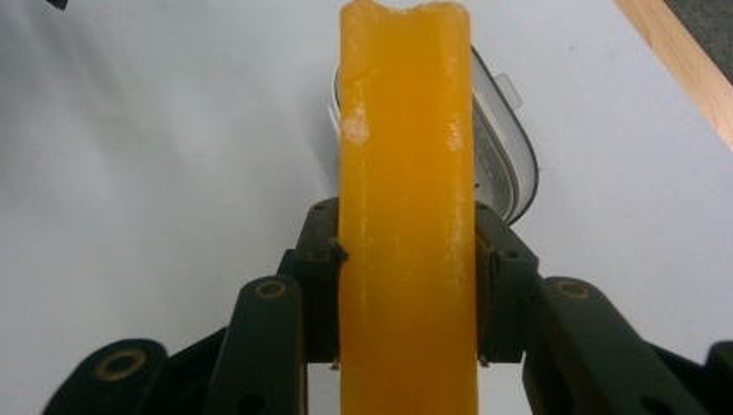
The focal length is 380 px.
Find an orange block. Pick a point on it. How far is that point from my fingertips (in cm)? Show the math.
Where the fingertips would meet: pixel (395, 229), depth ~ 11.2 cm
Orange block: pixel (405, 204), depth ~ 8.3 cm
Forward = object depth - fingertip depth = 8.3 - 11.2 = -2.9 cm
Right of the fingertips ~ 0.0 cm
Down from the fingertips ~ -0.7 cm
Total distance = sqrt(forward**2 + right**2 + down**2) = sqrt((-2.9)**2 + 0.0**2 + (-0.7)**2) = 3.0 cm
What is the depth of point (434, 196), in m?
0.083
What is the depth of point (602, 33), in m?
0.280
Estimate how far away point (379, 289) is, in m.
0.082
